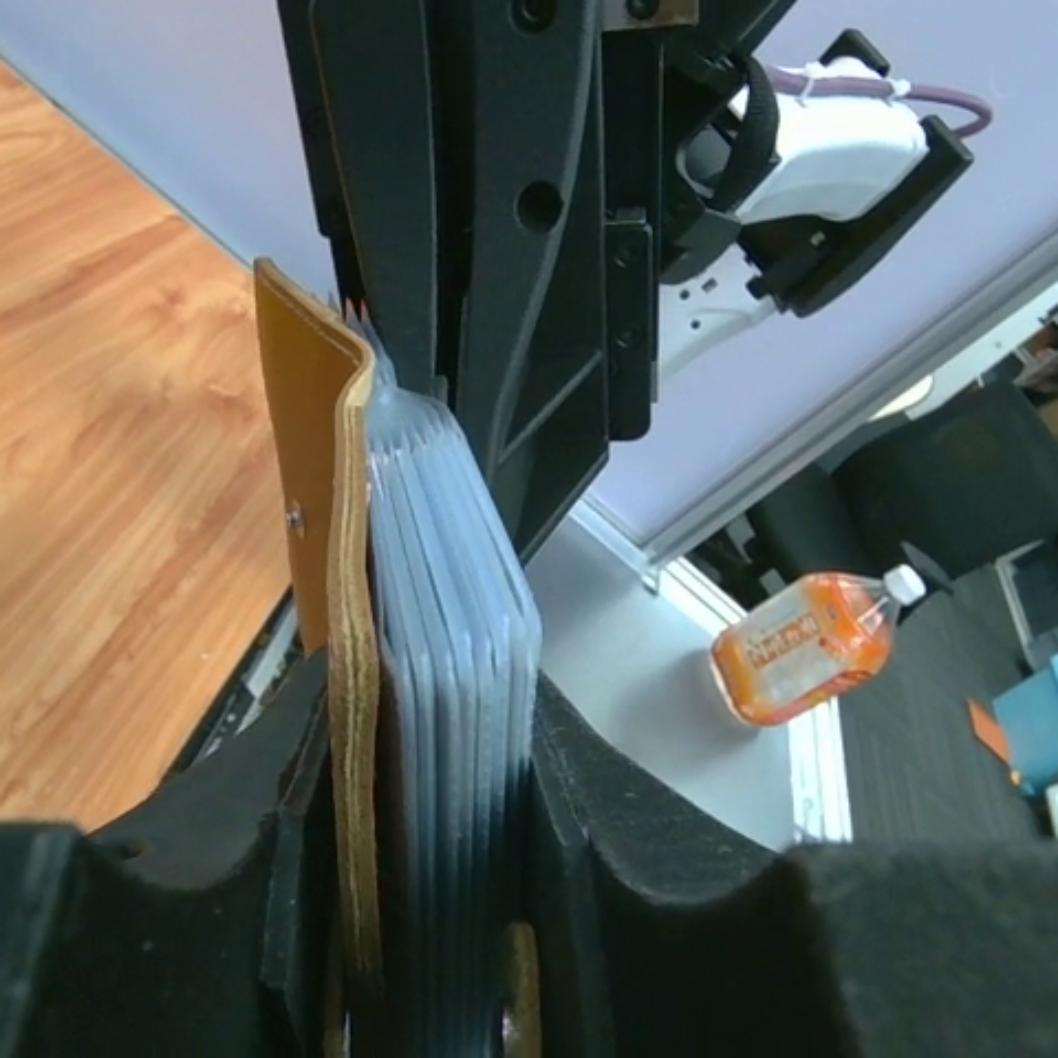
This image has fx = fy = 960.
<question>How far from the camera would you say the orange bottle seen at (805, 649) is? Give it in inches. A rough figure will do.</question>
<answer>33 inches</answer>
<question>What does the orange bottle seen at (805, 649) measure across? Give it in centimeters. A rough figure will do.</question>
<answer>10 centimeters</answer>
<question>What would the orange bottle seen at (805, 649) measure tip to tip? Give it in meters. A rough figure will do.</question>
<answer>0.20 meters</answer>
